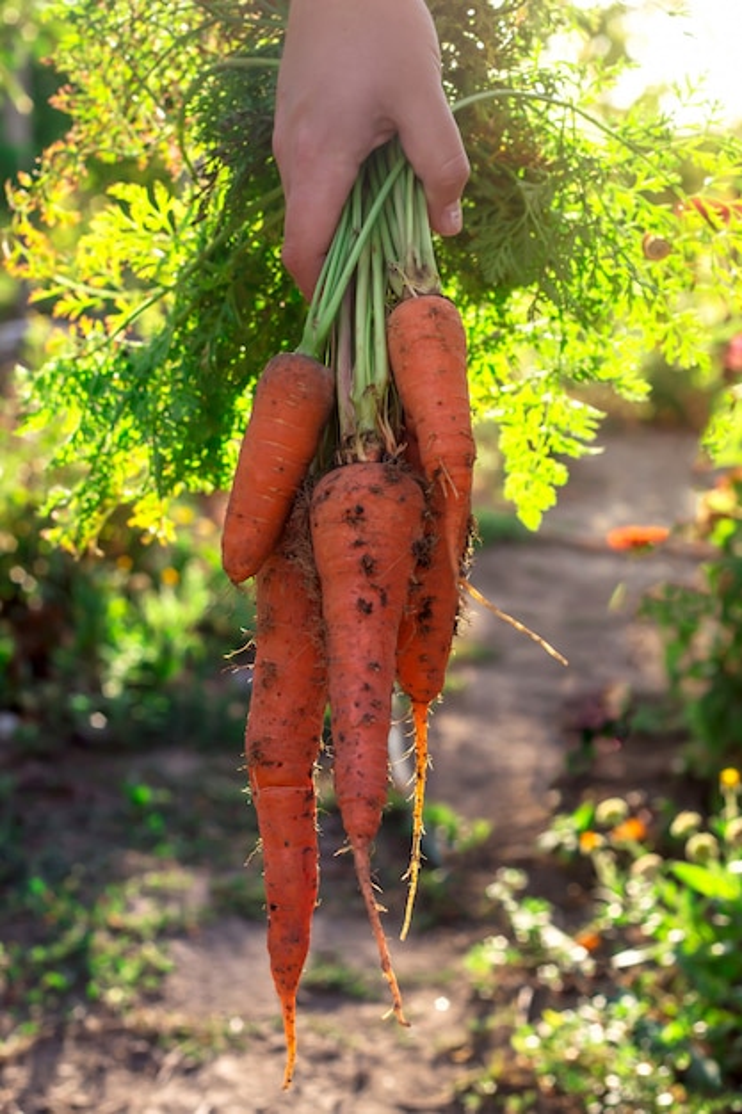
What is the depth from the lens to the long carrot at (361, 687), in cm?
92.9
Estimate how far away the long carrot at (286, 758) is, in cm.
96.7
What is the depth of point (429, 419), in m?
0.90
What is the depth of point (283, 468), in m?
0.92
